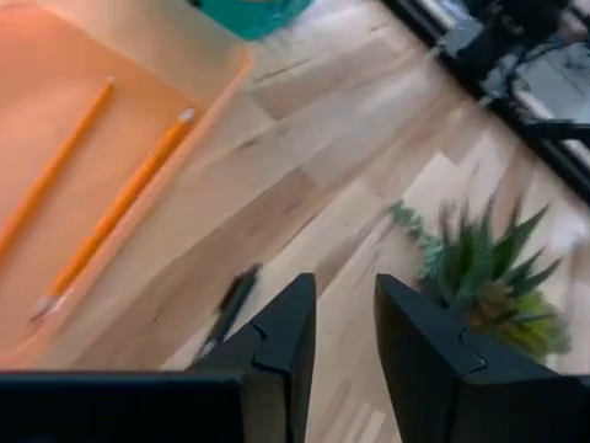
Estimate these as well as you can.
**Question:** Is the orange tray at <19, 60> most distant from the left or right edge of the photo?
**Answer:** right

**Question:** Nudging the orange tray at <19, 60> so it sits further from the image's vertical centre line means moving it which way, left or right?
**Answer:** left

